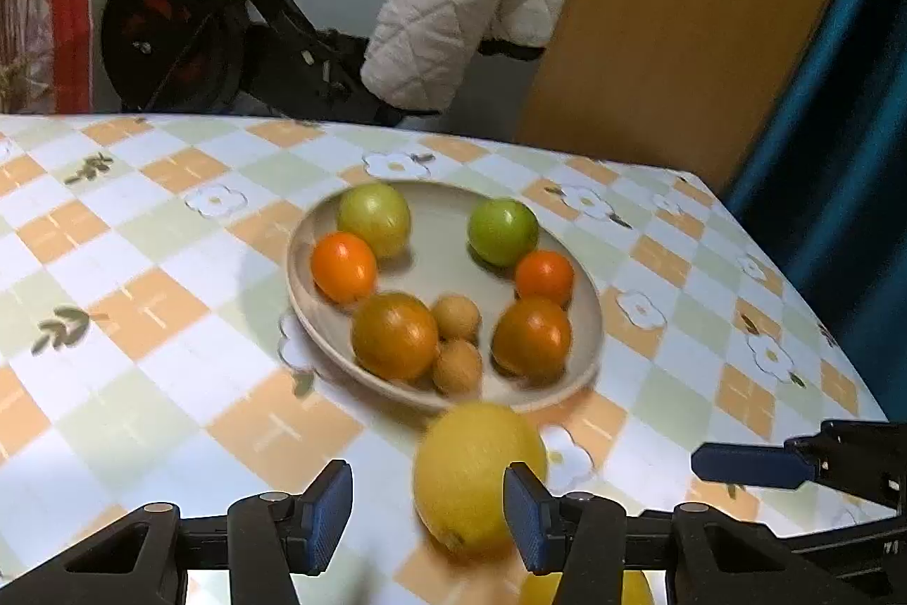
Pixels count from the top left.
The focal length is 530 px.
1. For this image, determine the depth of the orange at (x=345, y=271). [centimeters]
28.7 centimeters
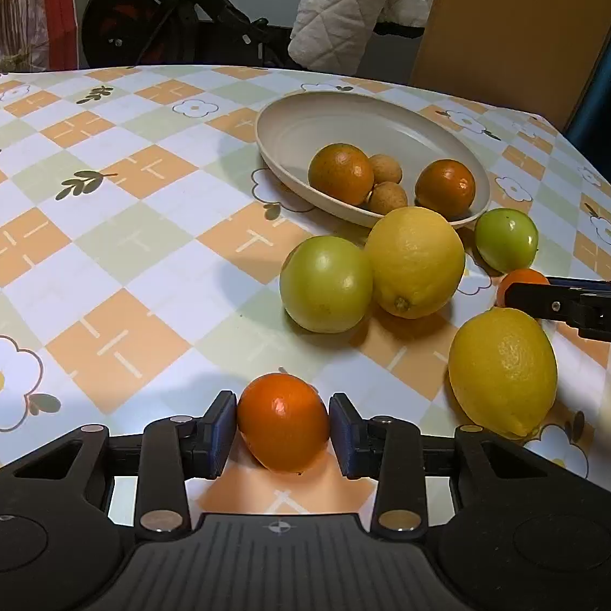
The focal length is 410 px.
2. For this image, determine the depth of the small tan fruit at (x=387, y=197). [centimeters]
25.6 centimeters
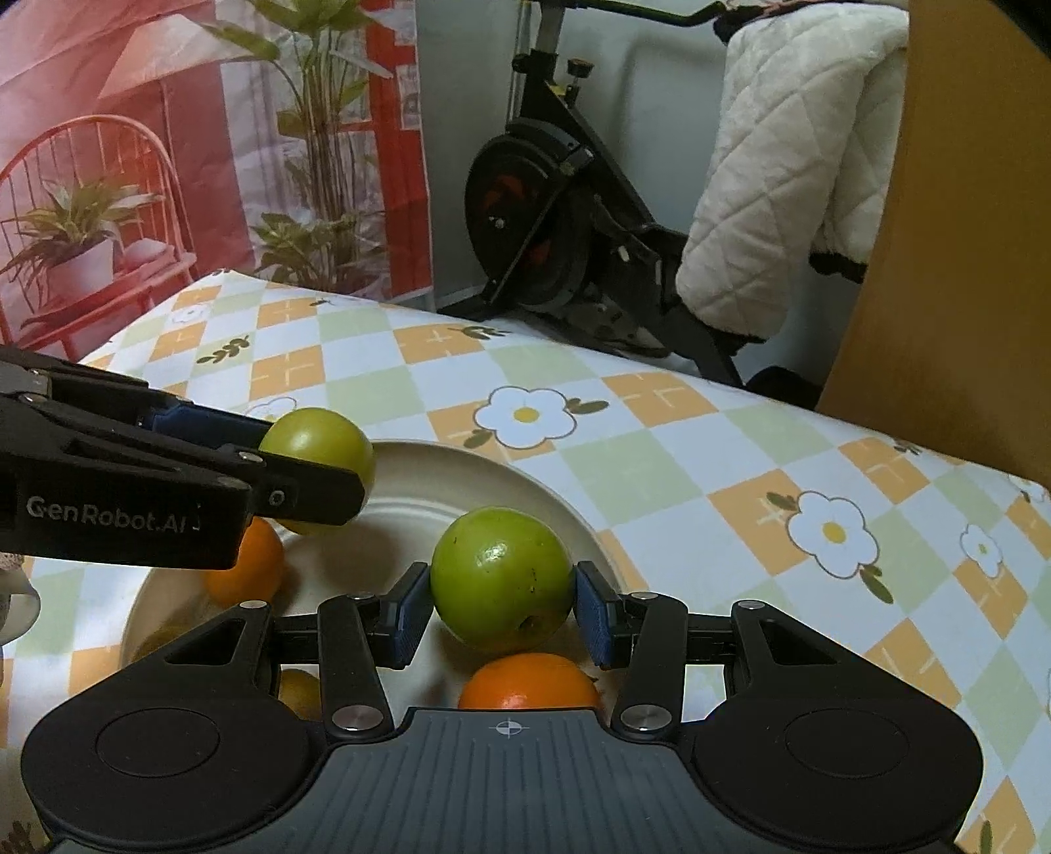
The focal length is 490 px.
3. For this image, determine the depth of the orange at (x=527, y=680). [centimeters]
13.2 centimeters
